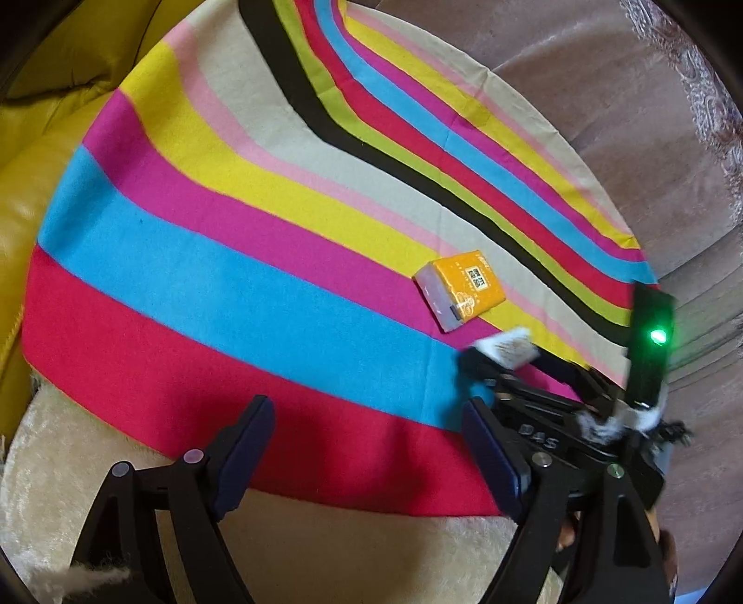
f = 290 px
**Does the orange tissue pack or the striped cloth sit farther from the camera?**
The orange tissue pack.

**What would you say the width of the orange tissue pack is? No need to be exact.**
~0.05 m.

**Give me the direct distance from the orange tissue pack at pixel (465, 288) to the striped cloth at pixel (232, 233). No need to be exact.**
~0.17 m.

